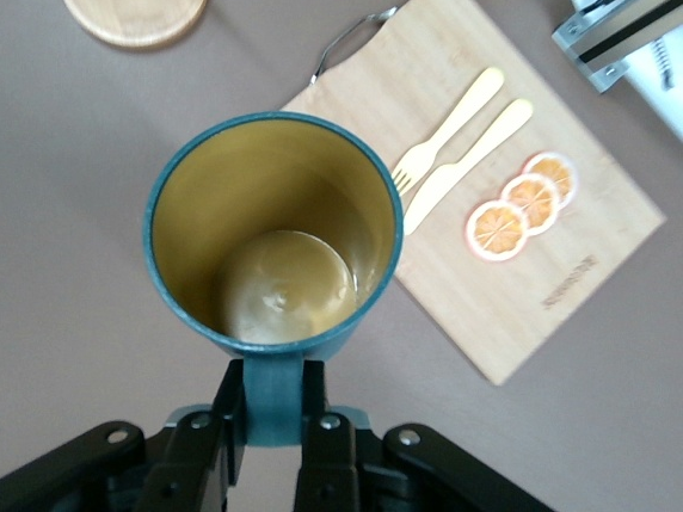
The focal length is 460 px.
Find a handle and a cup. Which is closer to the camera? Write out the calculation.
Handle: at (485, 87), depth ≈ 44.1 cm
Cup: at (272, 216), depth ≈ 20.1 cm
Depths: 20.1 < 44.1
Answer: cup
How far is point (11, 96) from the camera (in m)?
0.423
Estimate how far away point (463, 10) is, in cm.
45.1
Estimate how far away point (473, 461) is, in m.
0.103
